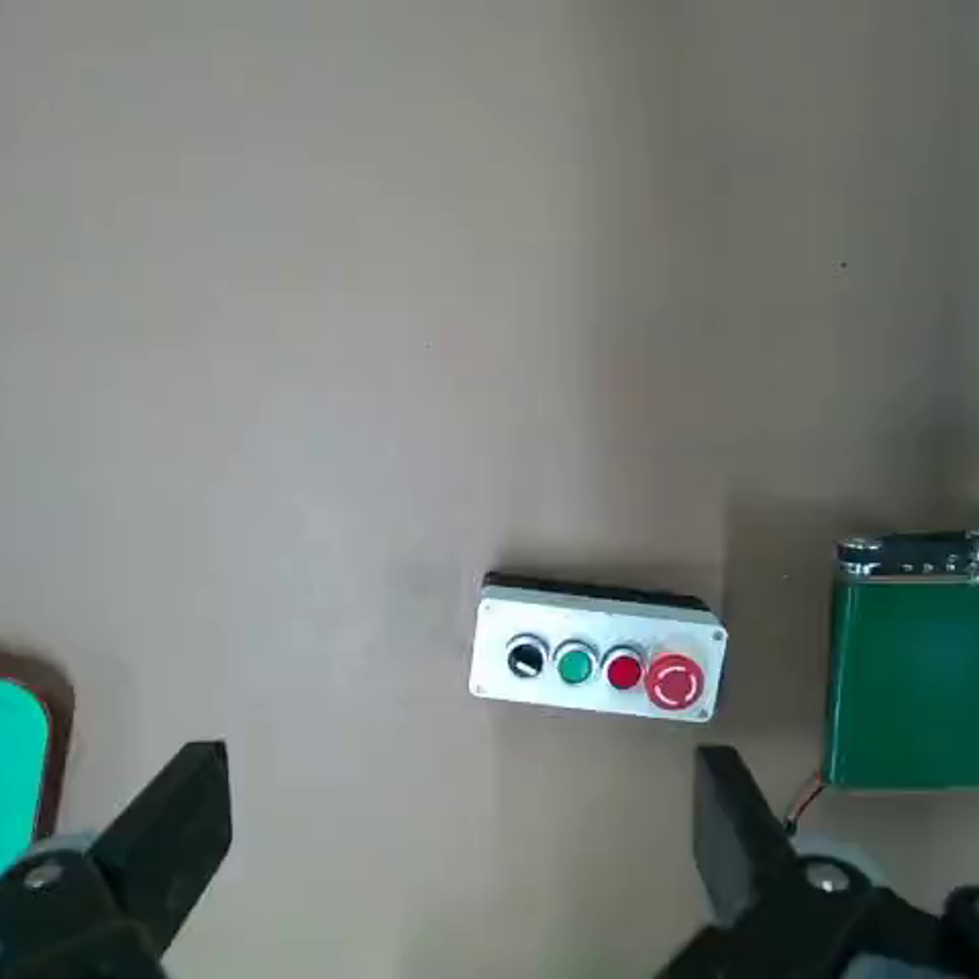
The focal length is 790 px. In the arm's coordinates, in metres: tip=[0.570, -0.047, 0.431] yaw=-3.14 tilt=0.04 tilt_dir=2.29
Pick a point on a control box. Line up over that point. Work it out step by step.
Control box: at (557, 643)
Spot straight below the gripper: (493, 478)
Gap right in the image ≈ 0.044 m
Gap up in the image ≈ -0.104 m
Image right, in the arm's axes = (cos(yaw), sin(yaw)) = (cos(-3.14), sin(-3.14)) = (-1.000, -0.002)
Image up, in the arm's axes = (-sin(yaw), cos(yaw)) = (0.002, -1.000)
Move = gap right × image right + gap up × image up = 0.044 × (-1.000, -0.002) + (-0.104) × (0.002, -1.000) = (-0.044, 0.104) m
New position = tip + move = (0.570, -0.047) + (-0.044, 0.104) = (0.526, 0.057) m
Length of the move = √((-0.044)² + 0.104²) = 0.113 m
Lined up already (within 0.02 m)? 0.113 ≥ 0.02, so no
